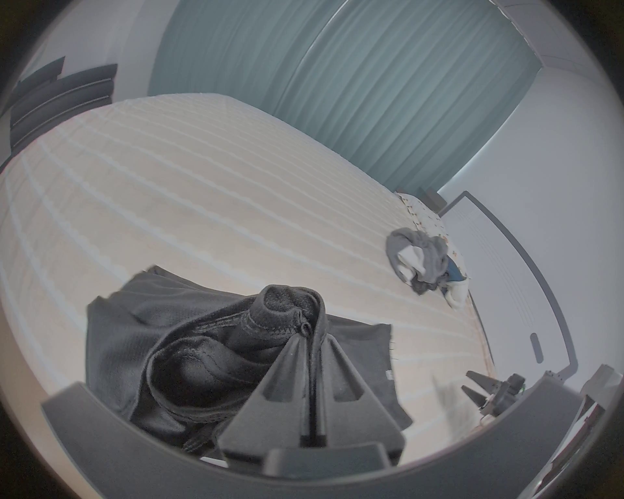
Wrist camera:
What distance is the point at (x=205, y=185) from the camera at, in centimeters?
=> around 28.7cm
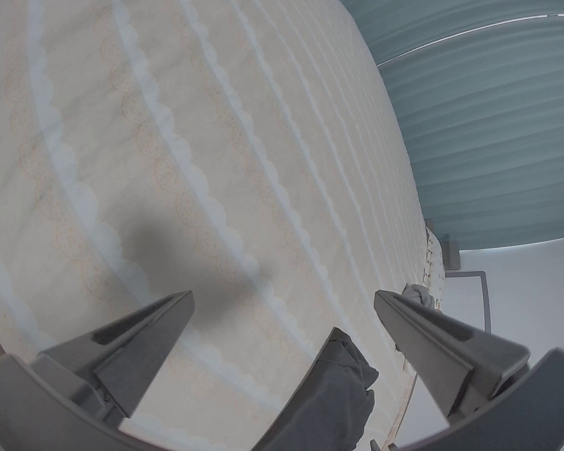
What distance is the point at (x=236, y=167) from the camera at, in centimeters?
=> around 16.9cm
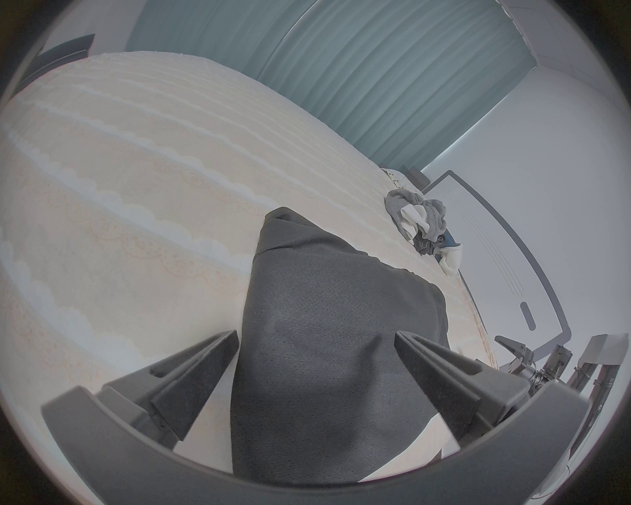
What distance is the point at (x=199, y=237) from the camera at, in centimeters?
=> around 10.3cm
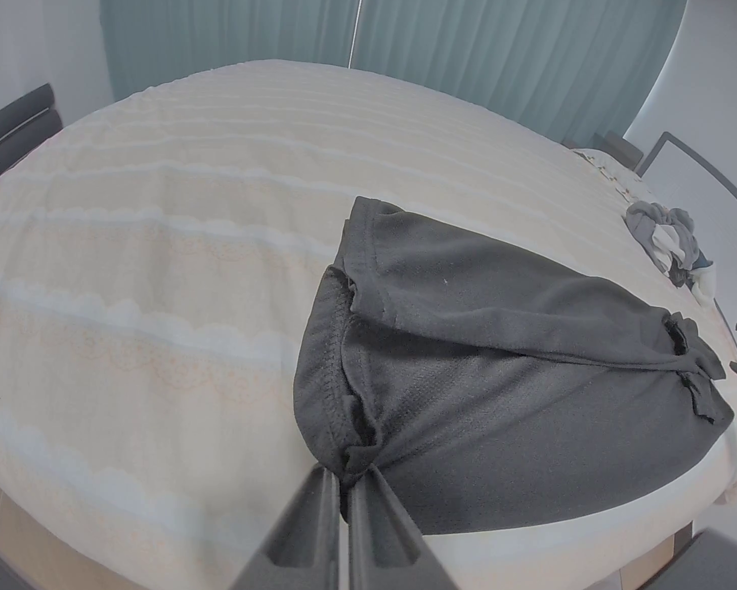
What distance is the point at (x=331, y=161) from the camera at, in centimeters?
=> around 24.4cm
